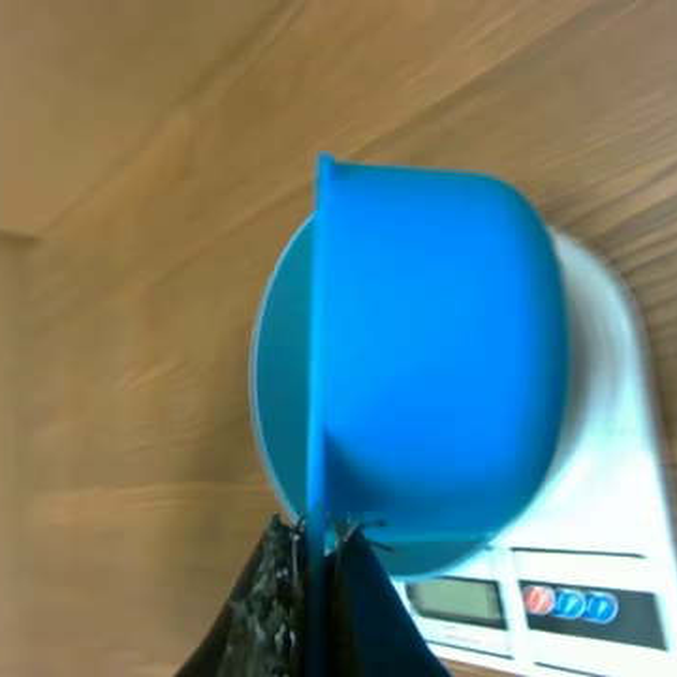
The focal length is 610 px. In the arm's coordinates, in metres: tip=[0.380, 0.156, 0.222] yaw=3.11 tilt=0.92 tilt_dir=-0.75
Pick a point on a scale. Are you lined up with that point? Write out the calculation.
Scale: pixel (566, 602)
Where the gripper would land if lowered straight down: (399, 543)
Error right in the image ≈ -0.057 m, ignoring height (the point only appears right of the landing spot because of the viewpoint)
Error up in the image ≈ -0.062 m
Image right, in the arm's axes = (cos(yaw), sin(yaw)) = (cos(3.11), sin(3.11)) = (-1.000, 0.032)
Image up, in the arm's axes = (-sin(yaw), cos(yaw)) = (-0.032, -1.000)
Move = error right * image right + error up * image up = -0.057 * (-1.000, 0.032) + (-0.062) * (-0.032, -1.000) = (0.059, 0.060) m
Goal = tip + move = (0.380, 0.156) + (0.059, 0.060) = (0.439, 0.216) m
Length of the move = sqrt(0.059^2 + 0.060^2) = 0.084 m
Lined up (within 0.02 m)? 0.084 >= 0.02, so no
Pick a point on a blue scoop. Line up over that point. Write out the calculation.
Blue scoop: pixel (412, 346)
Where the gripper would land if lowered straight down: (399, 543)
Error right in the image ≈ 0.009 m
Error up in the image ≈ 0.034 m
Image right, in the arm's axes = (cos(yaw), sin(yaw)) = (cos(3.11), sin(3.11)) = (-1.000, 0.032)
Image up, in the arm's axes = (-sin(yaw), cos(yaw)) = (-0.032, -1.000)
Move = error right * image right + error up * image up = 0.009 * (-1.000, 0.032) + 0.034 * (-0.032, -1.000) = (-0.010, -0.034) m
Goal = tip + move = (0.380, 0.156) + (-0.010, -0.034) = (0.370, 0.122) m
Length of the move = sqrt((-0.010)^2 + (-0.034)^2) = 0.035 m
Lined up before moving (within 0.02 m)? 0.035 >= 0.02, so no
